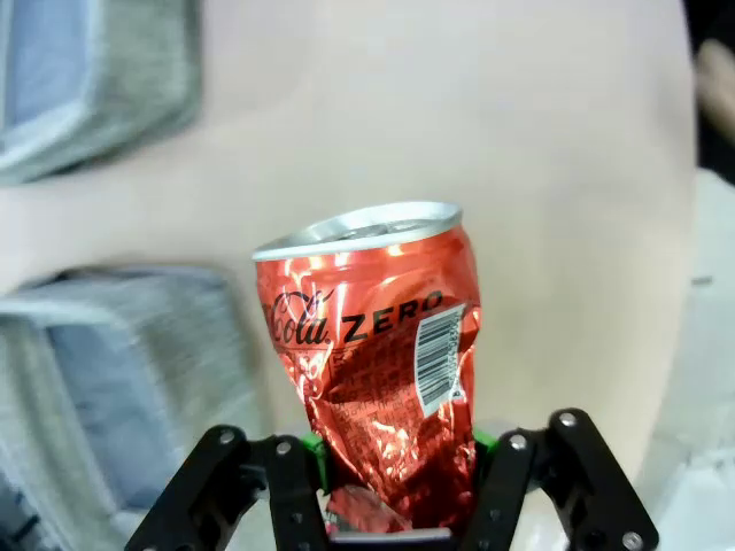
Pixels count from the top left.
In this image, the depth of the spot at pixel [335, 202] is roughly 212mm.
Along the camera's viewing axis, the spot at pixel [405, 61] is 185mm out.
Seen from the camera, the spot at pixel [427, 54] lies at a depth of 182mm.
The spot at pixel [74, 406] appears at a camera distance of 290mm.
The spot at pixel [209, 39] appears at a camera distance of 195mm.
